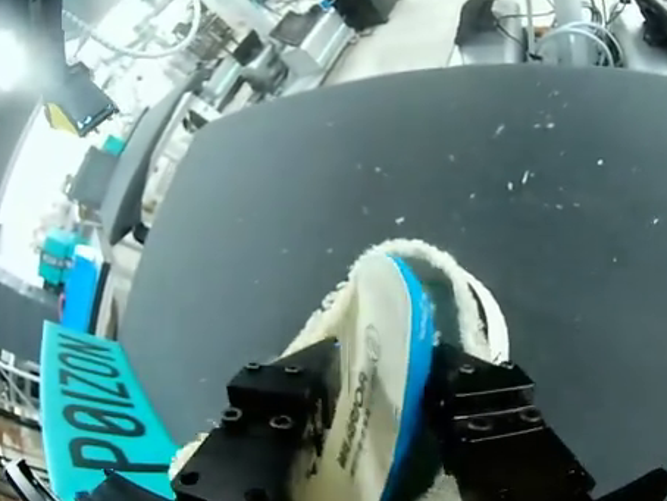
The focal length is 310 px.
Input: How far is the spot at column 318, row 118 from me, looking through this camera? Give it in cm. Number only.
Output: 27.0
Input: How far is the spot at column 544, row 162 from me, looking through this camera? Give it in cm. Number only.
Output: 13.2
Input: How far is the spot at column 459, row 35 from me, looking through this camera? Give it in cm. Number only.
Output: 69.6
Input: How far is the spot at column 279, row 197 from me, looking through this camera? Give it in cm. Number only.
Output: 25.9
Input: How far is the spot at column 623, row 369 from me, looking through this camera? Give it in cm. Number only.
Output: 8.1
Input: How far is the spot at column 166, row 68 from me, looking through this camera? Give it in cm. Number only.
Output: 326.0
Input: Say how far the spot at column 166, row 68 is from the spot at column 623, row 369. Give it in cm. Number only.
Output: 473.4
